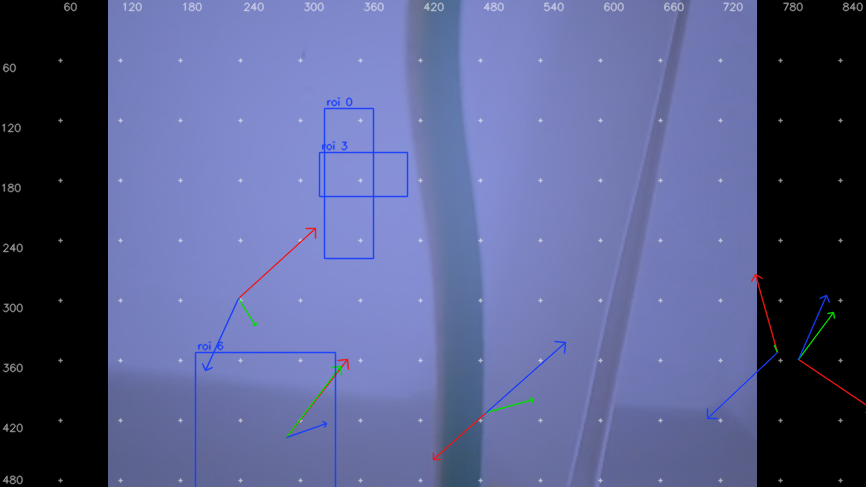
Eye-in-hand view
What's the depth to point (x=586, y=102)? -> roughly 35 cm
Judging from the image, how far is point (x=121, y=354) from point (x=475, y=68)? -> roughly 20 cm
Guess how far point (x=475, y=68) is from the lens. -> roughly 35 cm
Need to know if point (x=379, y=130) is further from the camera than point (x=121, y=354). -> yes
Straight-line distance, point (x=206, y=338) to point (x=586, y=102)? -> roughly 20 cm
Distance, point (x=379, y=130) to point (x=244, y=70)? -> roughly 6 cm
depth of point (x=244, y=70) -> roughly 28 cm
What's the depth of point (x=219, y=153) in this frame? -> roughly 28 cm
